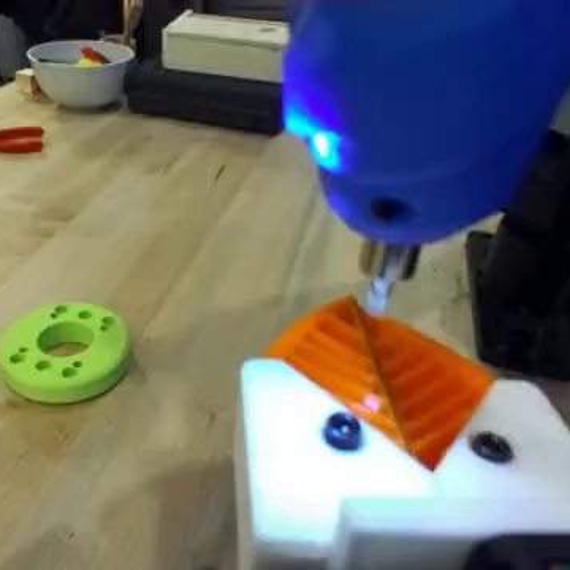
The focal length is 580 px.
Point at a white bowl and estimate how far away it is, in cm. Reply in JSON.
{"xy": [83, 87], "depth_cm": 80.4}
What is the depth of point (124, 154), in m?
0.720
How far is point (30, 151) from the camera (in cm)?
71.3
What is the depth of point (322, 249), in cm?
55.3
